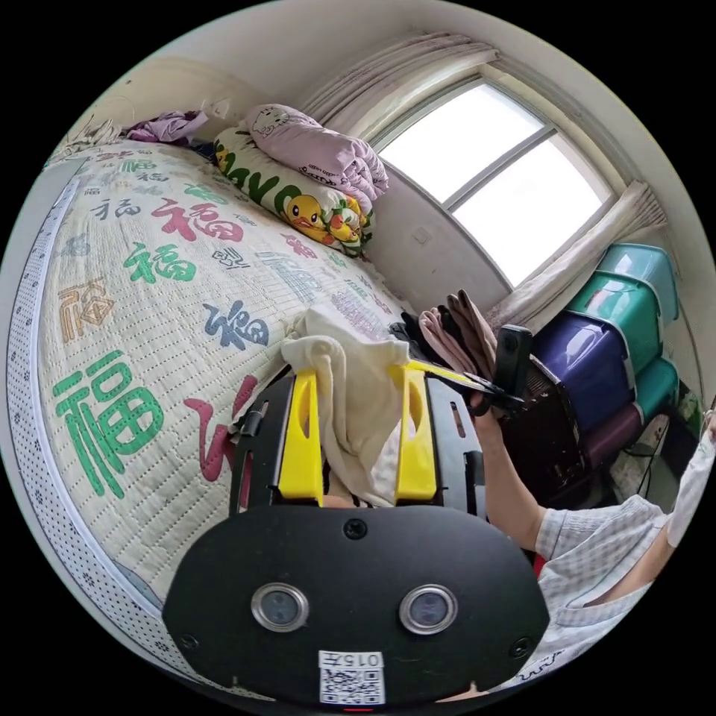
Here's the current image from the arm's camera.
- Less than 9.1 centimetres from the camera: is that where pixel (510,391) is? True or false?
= False
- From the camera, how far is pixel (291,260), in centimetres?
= 43.8
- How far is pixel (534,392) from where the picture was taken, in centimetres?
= 58.7
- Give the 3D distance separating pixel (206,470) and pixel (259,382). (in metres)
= 0.104
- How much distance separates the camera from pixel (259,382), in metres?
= 0.204
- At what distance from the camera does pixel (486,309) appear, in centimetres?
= 102.9
